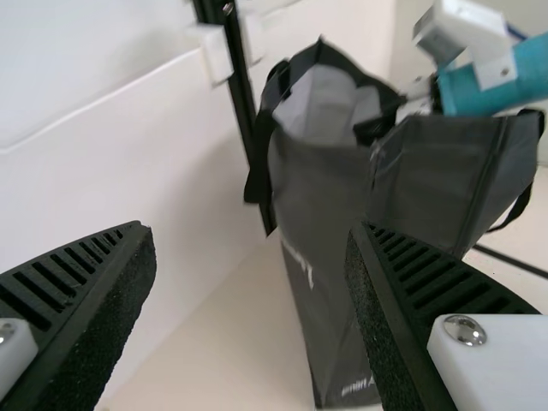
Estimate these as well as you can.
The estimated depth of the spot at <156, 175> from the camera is 0.43 m.
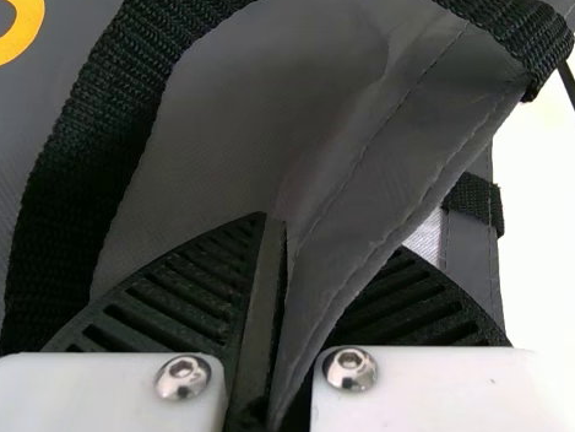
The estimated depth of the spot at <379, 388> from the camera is 0.07 m.
